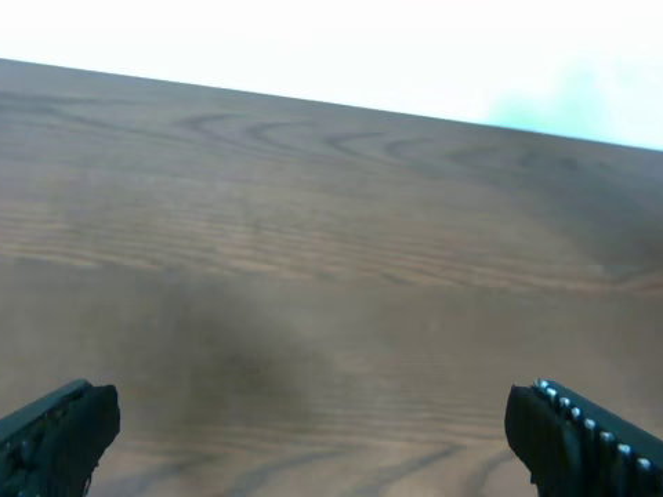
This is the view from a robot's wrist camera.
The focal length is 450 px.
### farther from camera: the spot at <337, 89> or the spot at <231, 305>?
The spot at <337, 89>

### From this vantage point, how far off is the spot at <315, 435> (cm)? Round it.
39 cm

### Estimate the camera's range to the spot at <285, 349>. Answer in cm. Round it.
43 cm

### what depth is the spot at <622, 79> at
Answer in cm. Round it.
76 cm

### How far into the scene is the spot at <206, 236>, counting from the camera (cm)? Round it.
50 cm

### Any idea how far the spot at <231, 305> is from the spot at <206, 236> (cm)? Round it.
9 cm

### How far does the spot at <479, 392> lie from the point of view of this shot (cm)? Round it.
46 cm

